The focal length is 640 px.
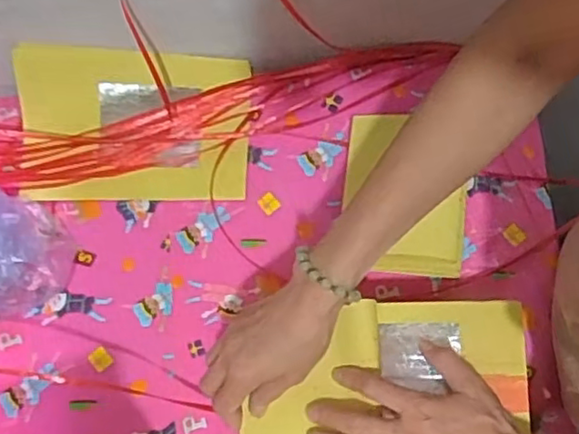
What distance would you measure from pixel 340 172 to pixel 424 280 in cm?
14.8

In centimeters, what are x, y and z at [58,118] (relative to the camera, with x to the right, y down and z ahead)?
(-23.3, -9.7, 73.9)

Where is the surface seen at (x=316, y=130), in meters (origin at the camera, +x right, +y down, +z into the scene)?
(0.033, -0.089, 0.711)

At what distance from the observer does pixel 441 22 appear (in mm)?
678

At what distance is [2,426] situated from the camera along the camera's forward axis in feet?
2.152

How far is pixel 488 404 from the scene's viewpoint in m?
0.460

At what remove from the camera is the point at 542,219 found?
638 millimetres

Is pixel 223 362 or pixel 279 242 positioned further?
pixel 279 242

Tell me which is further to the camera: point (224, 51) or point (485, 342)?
point (224, 51)

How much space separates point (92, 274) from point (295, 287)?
30.0cm

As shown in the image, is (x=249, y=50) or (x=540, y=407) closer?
(x=540, y=407)

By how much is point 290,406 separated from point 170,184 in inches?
11.62

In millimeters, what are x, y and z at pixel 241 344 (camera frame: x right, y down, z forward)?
(-34, 97, 485)

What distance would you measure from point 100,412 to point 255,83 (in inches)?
14.61

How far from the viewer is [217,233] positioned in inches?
27.05

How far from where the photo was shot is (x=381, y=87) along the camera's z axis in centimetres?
71.2

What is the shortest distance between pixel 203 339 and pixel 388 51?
0.361m

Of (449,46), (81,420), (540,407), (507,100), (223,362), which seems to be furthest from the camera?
(449,46)

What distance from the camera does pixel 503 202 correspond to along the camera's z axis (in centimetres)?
64.7

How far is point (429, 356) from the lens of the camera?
49.5 cm

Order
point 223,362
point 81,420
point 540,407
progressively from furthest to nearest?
point 81,420 > point 540,407 > point 223,362

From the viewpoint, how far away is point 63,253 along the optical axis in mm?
695

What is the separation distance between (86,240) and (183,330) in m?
0.140
